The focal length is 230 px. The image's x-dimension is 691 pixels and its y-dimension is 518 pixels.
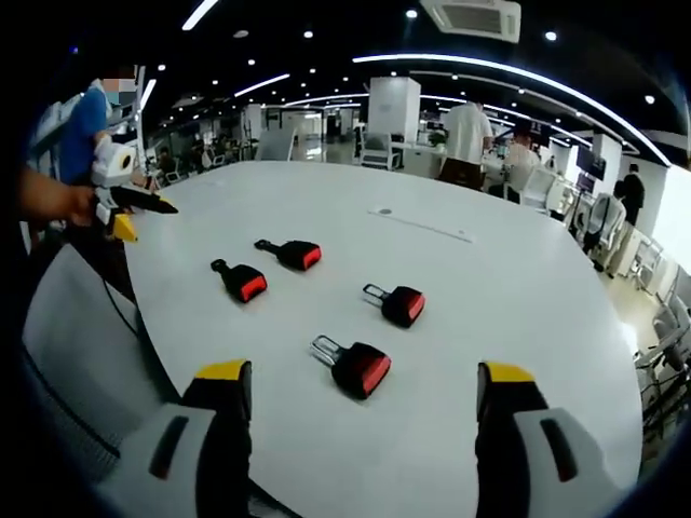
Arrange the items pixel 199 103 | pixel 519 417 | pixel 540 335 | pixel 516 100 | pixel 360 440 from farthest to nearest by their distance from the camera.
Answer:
pixel 199 103
pixel 516 100
pixel 540 335
pixel 360 440
pixel 519 417

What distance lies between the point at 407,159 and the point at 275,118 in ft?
15.525

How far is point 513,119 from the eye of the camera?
4.065 meters

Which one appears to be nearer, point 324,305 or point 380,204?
point 324,305

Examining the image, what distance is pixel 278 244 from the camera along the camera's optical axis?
0.452 meters

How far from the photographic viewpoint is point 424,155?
2.814 metres

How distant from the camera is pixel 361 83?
5029 mm

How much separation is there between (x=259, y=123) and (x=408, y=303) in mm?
6957

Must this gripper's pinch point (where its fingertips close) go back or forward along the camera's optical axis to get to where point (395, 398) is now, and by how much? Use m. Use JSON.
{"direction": "forward", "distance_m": 0.075}

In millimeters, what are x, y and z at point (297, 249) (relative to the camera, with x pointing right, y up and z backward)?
(-96, 24, -378)

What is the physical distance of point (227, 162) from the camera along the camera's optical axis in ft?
15.107

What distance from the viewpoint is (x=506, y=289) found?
13.77 inches

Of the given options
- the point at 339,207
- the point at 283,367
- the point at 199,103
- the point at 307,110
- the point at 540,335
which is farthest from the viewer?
the point at 307,110

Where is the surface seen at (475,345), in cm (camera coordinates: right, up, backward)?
(15.8, -10.6, -25.4)

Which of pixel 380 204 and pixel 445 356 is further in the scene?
pixel 380 204

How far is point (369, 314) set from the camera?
30.2cm

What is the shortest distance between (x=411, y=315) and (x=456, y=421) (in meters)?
0.141

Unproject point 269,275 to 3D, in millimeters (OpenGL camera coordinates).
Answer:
(-142, -19, -363)

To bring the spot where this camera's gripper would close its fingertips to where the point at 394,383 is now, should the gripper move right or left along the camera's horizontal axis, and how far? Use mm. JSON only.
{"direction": "right", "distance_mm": 39}

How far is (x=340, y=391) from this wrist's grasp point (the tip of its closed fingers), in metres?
0.108

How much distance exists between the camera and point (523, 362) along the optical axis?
0.730ft

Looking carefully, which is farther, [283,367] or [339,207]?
[339,207]

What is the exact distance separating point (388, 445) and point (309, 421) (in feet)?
0.255

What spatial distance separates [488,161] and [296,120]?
18.035 feet

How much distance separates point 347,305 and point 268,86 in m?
7.411

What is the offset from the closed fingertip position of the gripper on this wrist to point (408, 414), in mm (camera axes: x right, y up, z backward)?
(49, -87, -59)

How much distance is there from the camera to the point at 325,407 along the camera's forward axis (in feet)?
0.628
